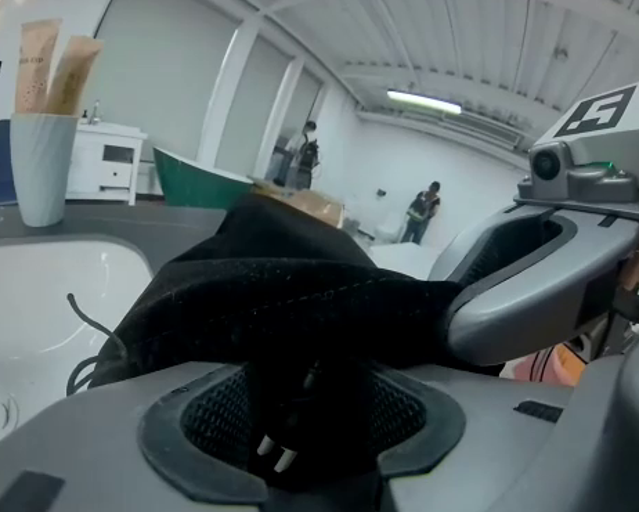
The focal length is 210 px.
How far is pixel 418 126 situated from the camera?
3.609 m

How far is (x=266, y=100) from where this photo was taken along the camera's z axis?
2723mm

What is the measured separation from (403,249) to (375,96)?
3702mm

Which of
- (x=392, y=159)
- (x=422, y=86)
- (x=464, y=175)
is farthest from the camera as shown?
(x=392, y=159)

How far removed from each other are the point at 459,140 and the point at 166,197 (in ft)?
15.530

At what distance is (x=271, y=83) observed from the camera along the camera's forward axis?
2.618 metres

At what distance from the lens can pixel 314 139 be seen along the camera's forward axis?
3226 millimetres

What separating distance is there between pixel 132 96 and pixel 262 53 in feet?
6.246

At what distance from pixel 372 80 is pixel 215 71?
268.0cm

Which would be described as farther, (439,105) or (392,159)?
(392,159)

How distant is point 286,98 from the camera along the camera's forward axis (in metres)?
2.892

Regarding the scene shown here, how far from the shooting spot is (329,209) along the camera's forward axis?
2648 millimetres

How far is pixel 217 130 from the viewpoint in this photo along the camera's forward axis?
237.6 centimetres

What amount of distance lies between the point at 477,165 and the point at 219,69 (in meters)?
4.556

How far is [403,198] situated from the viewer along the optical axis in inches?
166.25

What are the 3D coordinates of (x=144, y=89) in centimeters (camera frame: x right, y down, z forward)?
(-190.5, -185.8, 145.9)

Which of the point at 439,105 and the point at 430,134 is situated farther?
the point at 430,134

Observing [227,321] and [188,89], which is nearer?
[227,321]

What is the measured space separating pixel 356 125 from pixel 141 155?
4.380 meters

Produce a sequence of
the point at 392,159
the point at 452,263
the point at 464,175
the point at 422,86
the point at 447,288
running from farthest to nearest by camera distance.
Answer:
the point at 392,159, the point at 464,175, the point at 422,86, the point at 452,263, the point at 447,288

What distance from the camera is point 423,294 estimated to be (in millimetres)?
70

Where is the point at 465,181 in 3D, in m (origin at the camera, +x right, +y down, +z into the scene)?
(2.820, -1.381, 3.497)

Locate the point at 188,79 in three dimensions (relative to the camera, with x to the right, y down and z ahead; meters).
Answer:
(-1.542, -2.146, 1.765)
